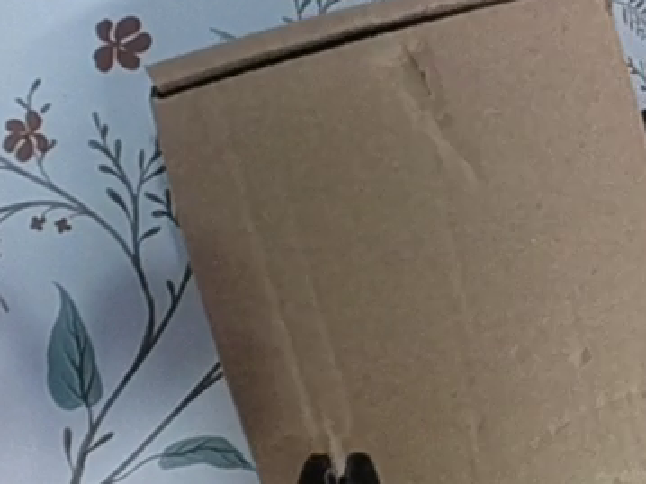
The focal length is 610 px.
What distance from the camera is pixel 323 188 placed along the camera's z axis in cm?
10.2

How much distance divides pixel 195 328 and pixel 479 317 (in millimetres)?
83

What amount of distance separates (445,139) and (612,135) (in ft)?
0.102

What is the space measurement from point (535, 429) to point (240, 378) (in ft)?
0.178

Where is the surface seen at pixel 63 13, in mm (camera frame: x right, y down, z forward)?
(-71, -60, 148)

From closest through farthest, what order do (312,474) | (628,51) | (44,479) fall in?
1. (312,474)
2. (44,479)
3. (628,51)

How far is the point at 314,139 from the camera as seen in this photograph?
0.330 feet

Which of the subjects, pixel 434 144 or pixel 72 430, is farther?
pixel 72 430

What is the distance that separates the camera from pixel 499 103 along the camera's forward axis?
0.325 feet

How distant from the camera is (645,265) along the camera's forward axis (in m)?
0.103

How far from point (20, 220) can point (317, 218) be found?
87mm

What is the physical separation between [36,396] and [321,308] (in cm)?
8.8

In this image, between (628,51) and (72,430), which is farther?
(628,51)

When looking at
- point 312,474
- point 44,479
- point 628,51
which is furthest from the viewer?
point 628,51

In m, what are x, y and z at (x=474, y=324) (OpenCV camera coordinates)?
(0.026, 0.015, 0.103)

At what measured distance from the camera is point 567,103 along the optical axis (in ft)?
0.325

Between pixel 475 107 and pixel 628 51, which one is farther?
pixel 628 51

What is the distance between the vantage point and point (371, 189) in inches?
3.98

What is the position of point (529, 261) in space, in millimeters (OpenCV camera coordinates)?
(36, 4, 102)

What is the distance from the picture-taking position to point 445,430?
10.5 cm

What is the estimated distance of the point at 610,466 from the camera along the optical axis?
10.8 cm

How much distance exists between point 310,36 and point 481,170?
3.7 centimetres

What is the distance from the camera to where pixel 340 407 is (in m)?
0.105
